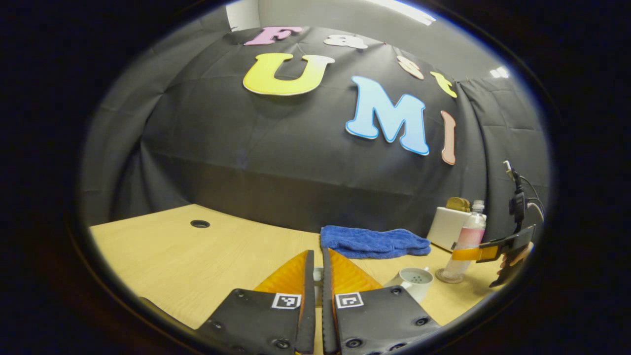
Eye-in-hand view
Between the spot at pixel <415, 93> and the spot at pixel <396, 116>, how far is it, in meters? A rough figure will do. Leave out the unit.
0.26

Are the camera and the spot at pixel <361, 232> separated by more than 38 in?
no

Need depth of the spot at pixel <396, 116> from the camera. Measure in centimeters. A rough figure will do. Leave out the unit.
52

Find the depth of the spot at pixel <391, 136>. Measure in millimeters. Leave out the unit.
520

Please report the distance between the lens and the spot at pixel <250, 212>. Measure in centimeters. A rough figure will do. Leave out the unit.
50

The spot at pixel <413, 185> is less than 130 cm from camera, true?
yes

